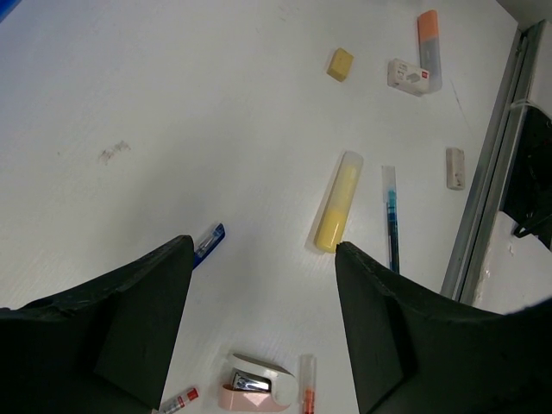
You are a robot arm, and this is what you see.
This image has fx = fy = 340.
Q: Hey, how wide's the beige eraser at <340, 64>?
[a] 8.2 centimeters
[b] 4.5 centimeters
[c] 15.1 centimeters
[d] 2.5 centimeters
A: [d]
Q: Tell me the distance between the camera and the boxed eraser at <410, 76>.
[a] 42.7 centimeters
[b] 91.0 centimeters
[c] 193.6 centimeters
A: [a]
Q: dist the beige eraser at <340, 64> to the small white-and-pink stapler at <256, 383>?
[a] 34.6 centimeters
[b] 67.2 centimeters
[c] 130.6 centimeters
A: [a]
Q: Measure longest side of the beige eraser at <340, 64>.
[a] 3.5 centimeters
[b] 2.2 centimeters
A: [a]
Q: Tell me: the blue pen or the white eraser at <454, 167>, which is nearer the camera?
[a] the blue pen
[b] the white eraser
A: [a]
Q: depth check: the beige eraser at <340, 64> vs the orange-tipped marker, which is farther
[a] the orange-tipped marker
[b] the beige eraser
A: [a]
